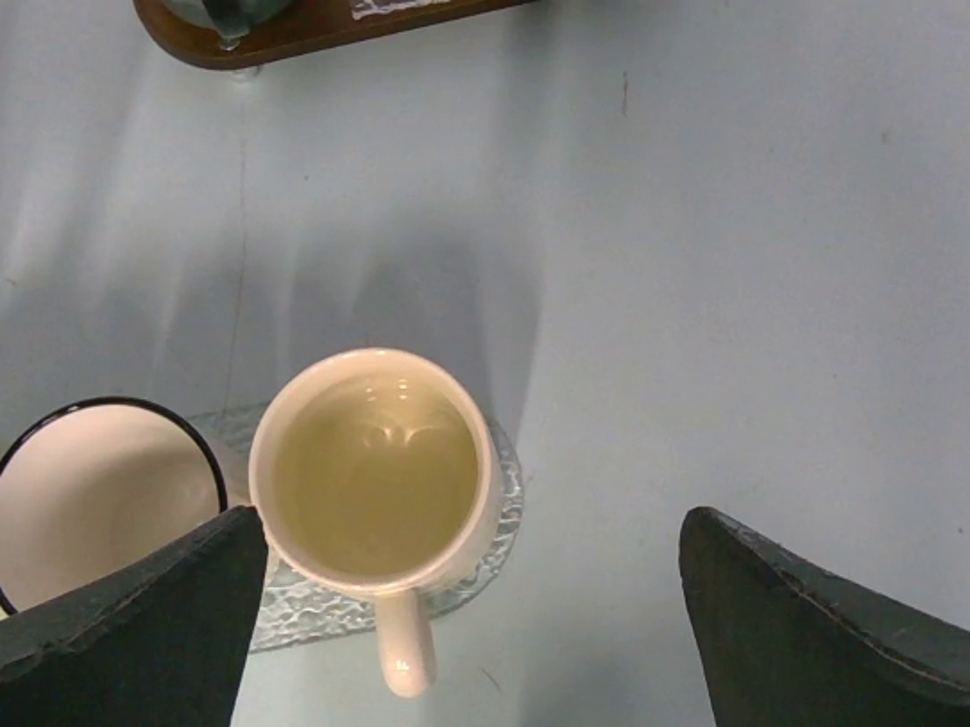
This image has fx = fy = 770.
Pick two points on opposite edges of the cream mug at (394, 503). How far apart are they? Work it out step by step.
True span ≈ 8.4 cm
Opposite edges: (308, 578), (486, 425)
Apparent span = √((486 − 308)² + (578 − 425)²) = 235 px
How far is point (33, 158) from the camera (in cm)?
40.3
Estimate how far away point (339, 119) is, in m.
0.404
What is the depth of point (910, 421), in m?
0.371
